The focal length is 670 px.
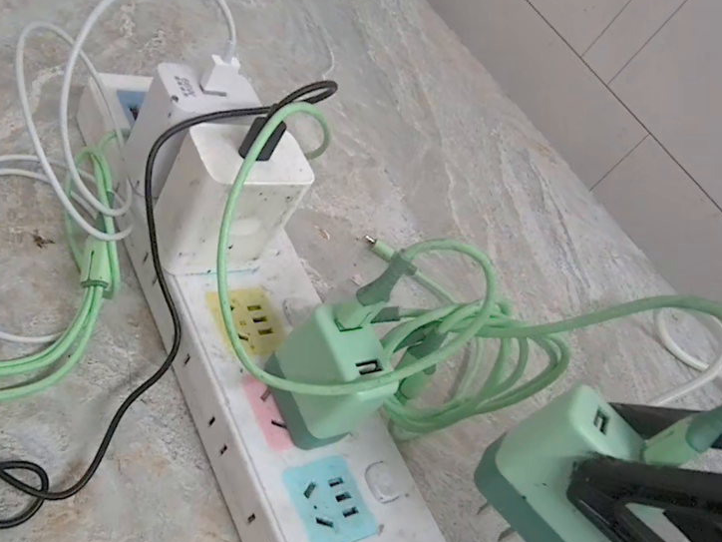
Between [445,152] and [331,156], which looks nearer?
[331,156]

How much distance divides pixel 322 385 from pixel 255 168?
9.0 cm

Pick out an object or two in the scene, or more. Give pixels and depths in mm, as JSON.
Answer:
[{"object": "white cube charger", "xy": [266, 213], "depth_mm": 293}, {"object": "empty blue socket", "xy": [332, 505], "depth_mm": 269}, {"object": "plug", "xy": [545, 478], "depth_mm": 229}]

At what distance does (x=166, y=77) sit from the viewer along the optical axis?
0.942 feet

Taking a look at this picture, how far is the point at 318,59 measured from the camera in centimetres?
55.1

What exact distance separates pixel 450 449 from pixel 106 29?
325 millimetres

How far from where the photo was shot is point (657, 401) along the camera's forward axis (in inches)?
20.08

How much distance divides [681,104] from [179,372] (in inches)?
22.28

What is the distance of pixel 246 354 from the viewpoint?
0.877 feet

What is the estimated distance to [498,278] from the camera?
499mm

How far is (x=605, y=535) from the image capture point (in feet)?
0.718

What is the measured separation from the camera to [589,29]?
729 mm

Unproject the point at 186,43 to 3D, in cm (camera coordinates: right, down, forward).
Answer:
(-12.7, -14.8, 46.8)

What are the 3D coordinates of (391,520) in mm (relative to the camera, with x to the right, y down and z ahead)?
(10, 99, 281)

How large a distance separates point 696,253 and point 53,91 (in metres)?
0.589

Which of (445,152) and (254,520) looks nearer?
(254,520)

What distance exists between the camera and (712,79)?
0.674m

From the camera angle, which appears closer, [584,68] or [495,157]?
[495,157]
